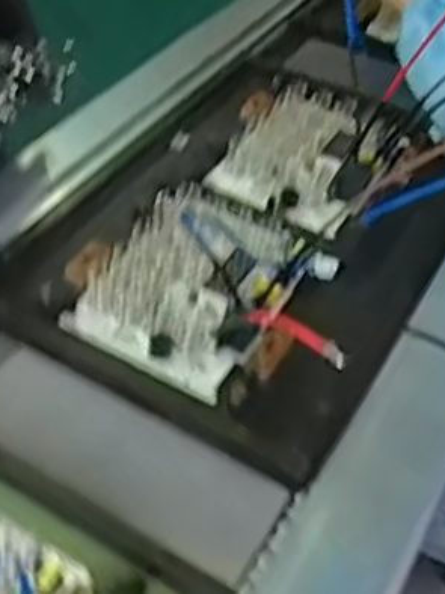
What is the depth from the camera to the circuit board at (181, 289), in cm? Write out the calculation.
Edge pixels: (88, 264), (255, 352)
Real size across the view ≈ 10.6 cm
Apparent size = √((255 - 88)² + (352 - 264)²) = 189 px
Focal length ≈ 890 px
Depth = focal length · real size / apparent size = 890 · 10.6 / 189 = 49.9 cm
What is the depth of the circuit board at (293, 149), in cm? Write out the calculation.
Edge pixels: (222, 158), (351, 212)
Real size across the view ≈ 9.7 cm
Apparent size = √((351 - 222)² + (212 - 158)²) = 140 px
Depth = focal length · real size / apparent size = 890 · 9.7 / 140 = 61.7 cm
